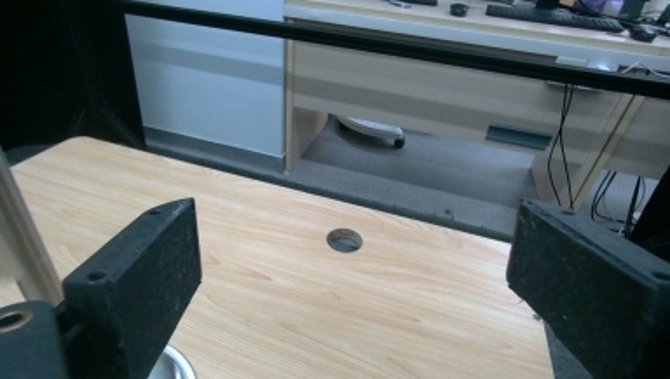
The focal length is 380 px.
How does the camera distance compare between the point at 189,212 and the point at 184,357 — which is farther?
the point at 184,357

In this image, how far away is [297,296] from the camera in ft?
1.419

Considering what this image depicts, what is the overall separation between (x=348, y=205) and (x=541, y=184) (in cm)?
147.2

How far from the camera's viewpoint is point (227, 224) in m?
0.524

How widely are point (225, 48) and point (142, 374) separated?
1.584 metres

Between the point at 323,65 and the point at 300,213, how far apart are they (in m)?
1.026

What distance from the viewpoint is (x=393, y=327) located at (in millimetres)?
410

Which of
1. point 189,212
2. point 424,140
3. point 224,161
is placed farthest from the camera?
point 424,140

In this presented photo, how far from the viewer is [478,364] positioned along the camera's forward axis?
0.384 meters

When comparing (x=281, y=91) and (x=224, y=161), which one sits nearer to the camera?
(x=281, y=91)

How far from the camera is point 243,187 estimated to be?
59.8 centimetres

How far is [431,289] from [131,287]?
0.435 meters

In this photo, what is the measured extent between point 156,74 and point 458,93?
49.58 inches

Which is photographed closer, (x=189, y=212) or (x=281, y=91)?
(x=189, y=212)

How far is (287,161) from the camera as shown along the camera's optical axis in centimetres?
170.0

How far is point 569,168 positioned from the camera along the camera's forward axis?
1.417 m

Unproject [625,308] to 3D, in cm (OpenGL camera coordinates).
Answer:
(4.9, -2.0, -6.5)

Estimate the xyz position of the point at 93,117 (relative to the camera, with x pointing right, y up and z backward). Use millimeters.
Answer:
(-962, 285, -1469)

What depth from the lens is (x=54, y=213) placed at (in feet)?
1.665

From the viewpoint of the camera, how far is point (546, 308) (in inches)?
3.37

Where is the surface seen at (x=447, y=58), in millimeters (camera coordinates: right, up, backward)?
(297, 347, -1015)

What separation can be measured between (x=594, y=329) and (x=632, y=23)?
1648 mm

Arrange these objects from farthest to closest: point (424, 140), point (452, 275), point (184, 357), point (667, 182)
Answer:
1. point (424, 140)
2. point (667, 182)
3. point (452, 275)
4. point (184, 357)
